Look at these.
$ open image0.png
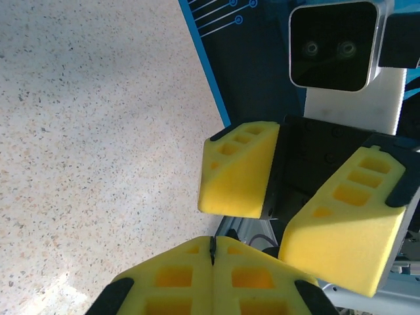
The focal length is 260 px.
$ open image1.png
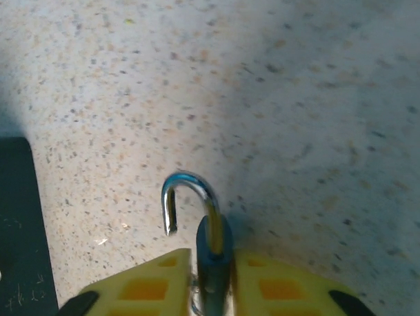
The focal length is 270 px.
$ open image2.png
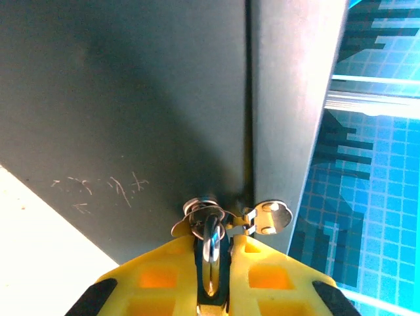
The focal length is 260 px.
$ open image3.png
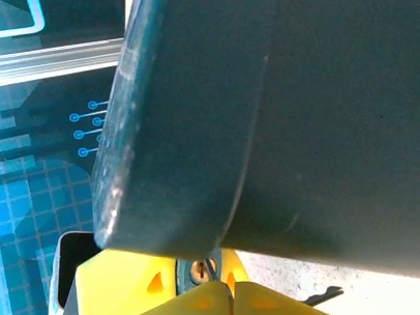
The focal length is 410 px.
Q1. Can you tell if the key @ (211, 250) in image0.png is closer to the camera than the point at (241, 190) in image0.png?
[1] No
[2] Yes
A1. 2

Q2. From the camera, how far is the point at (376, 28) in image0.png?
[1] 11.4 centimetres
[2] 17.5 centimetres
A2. 1

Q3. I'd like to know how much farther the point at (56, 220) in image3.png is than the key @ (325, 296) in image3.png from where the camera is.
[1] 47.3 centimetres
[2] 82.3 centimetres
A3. 1

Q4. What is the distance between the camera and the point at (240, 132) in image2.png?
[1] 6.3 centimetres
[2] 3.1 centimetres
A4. 1

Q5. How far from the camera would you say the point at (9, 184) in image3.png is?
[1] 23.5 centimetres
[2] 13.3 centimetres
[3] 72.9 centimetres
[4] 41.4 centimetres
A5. 3

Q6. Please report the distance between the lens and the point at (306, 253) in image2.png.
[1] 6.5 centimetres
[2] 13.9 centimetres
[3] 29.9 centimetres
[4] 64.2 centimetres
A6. 4

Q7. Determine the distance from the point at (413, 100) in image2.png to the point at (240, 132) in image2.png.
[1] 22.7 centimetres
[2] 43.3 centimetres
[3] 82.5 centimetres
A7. 3

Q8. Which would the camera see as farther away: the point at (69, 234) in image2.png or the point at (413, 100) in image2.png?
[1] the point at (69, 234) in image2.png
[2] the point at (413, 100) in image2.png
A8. 2

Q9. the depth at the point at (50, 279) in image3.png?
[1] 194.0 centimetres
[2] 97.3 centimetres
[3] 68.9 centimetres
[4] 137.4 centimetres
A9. 3

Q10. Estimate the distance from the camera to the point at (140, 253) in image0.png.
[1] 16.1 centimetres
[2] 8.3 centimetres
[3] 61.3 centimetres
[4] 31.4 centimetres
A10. 4

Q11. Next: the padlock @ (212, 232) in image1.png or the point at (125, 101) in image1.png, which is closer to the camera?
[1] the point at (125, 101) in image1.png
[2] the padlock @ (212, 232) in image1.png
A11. 2

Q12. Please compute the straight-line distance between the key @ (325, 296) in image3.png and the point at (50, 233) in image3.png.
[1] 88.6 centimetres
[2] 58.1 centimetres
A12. 2

